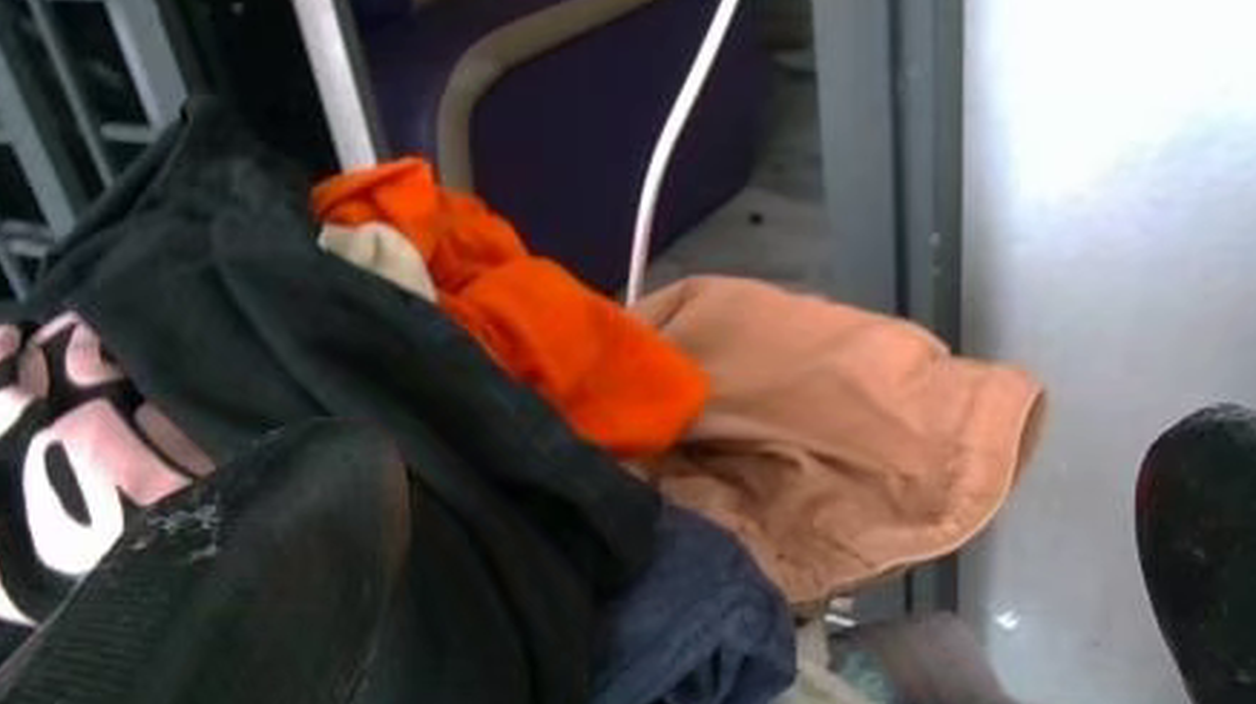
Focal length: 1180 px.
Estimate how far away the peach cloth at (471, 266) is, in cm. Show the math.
Physical size: about 13.4 cm
Edges: (354, 172), (680, 433)
Apparent size = sqrt((680 - 354)^2 + (433 - 172)^2) = 418 px
Distance from the camera = focal length * physical size / apparent size = 1180 * 13.4 / 418 = 37.8 cm
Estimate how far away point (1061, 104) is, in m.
0.720
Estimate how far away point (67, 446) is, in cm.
25.0
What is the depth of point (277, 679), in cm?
7.5
